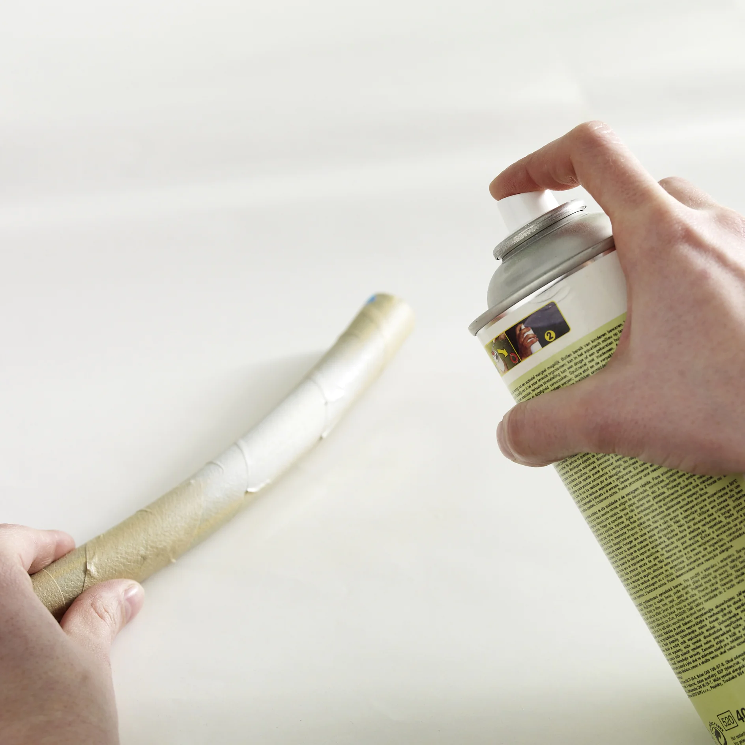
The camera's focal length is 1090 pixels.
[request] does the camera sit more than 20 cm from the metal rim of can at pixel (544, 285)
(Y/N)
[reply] Y
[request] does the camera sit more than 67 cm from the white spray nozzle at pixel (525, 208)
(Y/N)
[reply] N
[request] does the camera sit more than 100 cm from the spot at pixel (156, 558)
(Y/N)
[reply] N
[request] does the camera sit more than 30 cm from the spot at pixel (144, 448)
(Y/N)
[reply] Y
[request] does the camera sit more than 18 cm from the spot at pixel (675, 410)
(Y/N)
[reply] Y
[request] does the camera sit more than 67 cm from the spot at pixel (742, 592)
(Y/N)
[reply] N
